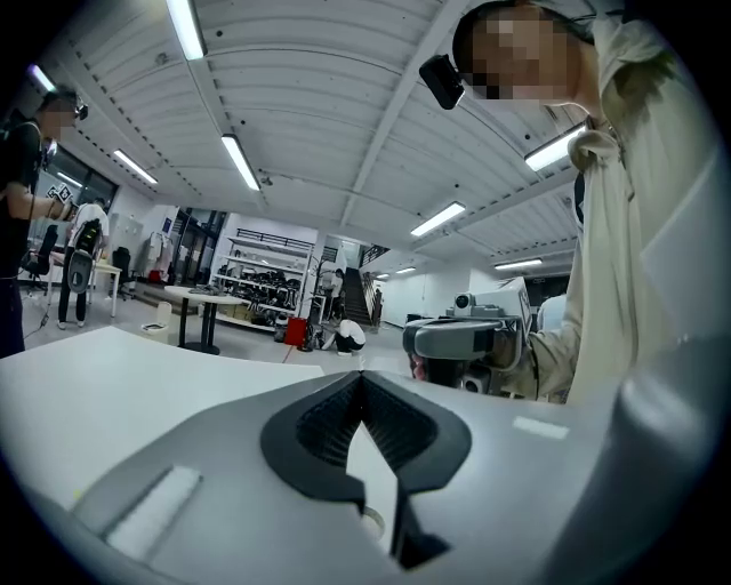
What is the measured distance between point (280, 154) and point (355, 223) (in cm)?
221.8

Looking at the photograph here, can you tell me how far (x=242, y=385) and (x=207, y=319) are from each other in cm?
186.6

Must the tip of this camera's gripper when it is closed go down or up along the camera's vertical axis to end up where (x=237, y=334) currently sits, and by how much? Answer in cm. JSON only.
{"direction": "down", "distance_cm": 73.3}

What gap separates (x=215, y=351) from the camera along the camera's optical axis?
170.4 centimetres

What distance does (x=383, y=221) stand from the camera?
11.560ft

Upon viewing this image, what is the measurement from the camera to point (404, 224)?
11.407 feet

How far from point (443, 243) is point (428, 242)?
21.91 inches

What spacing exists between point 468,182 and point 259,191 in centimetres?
363.0

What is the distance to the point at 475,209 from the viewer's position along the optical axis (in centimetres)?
243.8

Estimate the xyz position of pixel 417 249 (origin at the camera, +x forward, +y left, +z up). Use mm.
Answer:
(4235, -1377, 1053)

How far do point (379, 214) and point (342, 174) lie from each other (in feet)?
3.875

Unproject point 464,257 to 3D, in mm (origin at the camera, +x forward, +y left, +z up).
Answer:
(4245, -2730, 898)

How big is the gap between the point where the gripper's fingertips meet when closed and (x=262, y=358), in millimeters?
2600

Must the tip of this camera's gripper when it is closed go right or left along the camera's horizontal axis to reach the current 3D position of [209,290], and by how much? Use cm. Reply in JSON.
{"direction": "left", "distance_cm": 179.3}

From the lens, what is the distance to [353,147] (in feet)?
5.734

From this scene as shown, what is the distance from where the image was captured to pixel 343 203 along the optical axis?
311.3 cm

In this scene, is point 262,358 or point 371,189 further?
point 371,189

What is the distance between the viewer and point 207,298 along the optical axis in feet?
4.667

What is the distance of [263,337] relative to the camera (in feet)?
9.453

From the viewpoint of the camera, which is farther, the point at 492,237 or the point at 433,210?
the point at 492,237

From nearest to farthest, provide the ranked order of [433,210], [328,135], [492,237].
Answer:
[328,135], [433,210], [492,237]

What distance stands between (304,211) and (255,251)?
1.436m

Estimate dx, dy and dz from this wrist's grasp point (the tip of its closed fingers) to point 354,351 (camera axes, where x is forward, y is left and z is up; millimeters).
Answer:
(3202, 186, -1155)

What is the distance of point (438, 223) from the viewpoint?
97.62 inches

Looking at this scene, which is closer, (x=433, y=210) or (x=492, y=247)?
(x=433, y=210)

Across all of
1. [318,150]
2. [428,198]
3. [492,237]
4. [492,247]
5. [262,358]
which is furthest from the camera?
[492,247]

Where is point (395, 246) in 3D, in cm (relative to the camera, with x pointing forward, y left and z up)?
(430.3, -82.5, 114.5)
